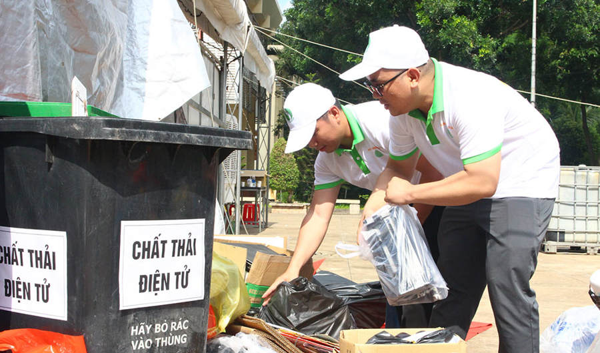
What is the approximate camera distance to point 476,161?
1.99m

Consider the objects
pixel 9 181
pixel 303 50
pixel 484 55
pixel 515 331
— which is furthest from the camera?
pixel 303 50

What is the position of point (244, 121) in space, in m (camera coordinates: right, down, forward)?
(-2.19, -2.18, 21.22)

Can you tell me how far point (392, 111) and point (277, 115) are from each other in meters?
27.3

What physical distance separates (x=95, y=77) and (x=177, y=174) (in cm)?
161

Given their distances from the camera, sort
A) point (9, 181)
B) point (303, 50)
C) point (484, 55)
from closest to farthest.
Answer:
1. point (9, 181)
2. point (484, 55)
3. point (303, 50)

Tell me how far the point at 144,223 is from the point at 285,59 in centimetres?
2316

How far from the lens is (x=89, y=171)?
159cm

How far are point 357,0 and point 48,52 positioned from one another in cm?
1669

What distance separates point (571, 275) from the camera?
6312 millimetres

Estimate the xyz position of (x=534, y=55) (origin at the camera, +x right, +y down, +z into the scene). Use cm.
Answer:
(657, -339, 1512)

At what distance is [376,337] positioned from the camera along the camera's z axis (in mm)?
2047

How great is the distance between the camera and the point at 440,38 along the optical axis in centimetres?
1645

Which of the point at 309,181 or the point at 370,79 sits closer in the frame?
the point at 370,79

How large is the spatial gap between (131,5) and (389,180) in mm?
2249

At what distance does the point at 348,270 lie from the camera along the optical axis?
243 inches

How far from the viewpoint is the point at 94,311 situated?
161 centimetres

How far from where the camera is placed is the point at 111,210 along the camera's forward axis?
5.31 feet

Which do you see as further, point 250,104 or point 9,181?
point 250,104

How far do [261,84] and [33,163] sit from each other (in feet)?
31.2

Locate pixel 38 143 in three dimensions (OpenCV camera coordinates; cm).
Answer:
(-79, -10, 163)

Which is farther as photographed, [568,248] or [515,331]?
[568,248]

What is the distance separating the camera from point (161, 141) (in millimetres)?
1646
